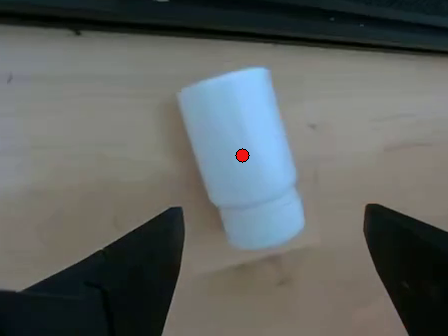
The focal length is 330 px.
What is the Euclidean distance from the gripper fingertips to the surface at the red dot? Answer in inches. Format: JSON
{"answer_in": 1.3}
